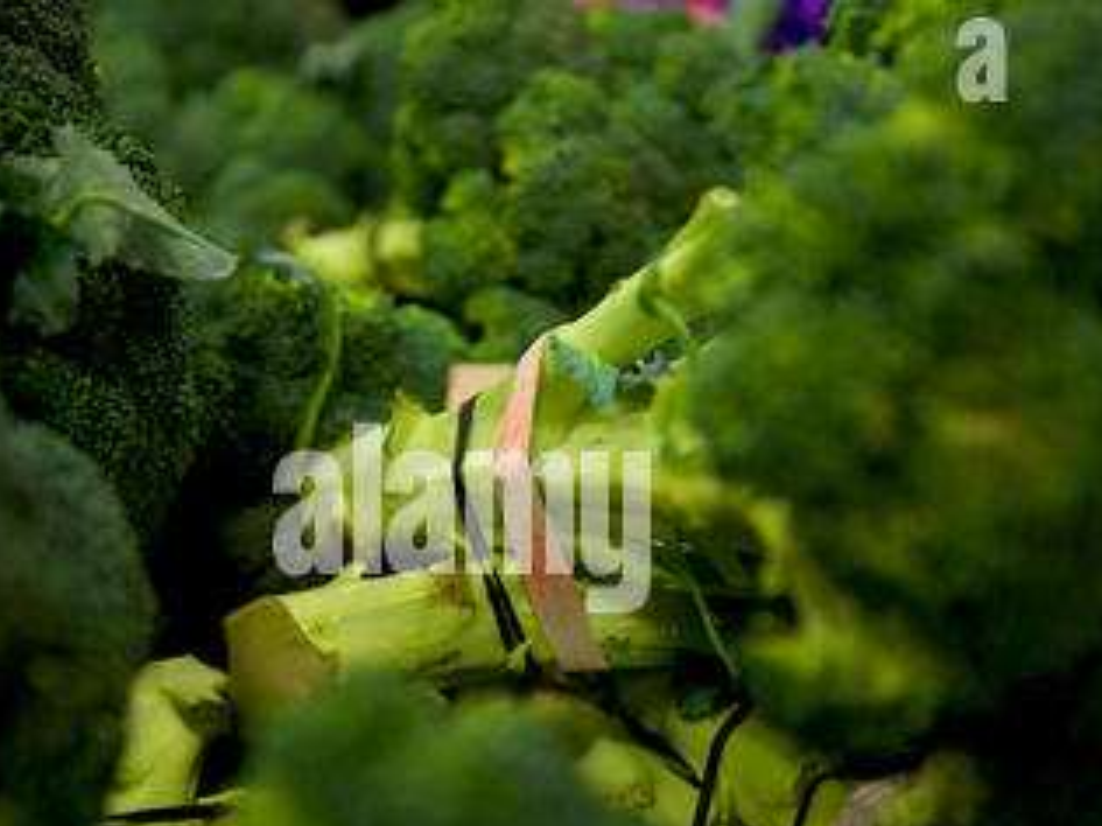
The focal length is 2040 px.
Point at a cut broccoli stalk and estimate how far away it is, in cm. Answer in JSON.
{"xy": [418, 635], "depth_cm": 48.9}
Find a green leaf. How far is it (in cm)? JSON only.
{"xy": [113, 211], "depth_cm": 45.2}
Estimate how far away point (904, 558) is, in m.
0.37
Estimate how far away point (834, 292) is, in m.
0.39
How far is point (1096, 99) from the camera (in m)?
0.38
